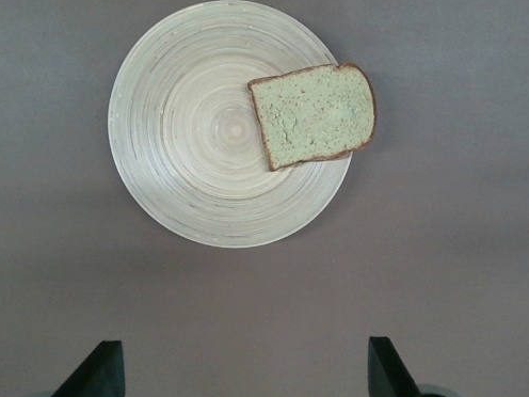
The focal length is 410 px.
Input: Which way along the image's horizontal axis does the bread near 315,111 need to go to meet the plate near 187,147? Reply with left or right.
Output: left
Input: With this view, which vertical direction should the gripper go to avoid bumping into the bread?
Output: down
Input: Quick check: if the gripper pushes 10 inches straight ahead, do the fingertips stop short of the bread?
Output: Yes.
